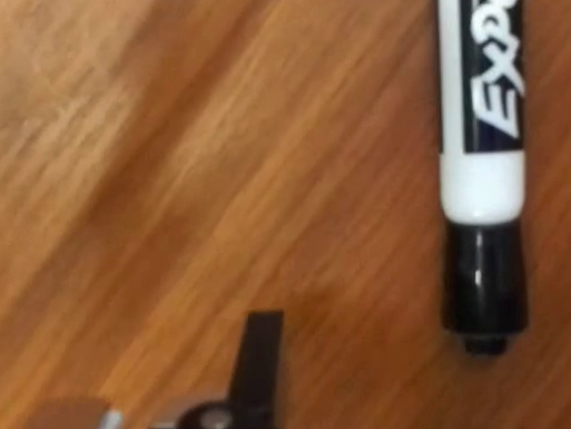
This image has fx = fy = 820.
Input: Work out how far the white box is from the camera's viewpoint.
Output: Not in frame
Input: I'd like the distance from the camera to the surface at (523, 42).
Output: 16 cm
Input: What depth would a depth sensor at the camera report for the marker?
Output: 16 cm
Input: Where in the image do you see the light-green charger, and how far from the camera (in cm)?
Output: Not in frame
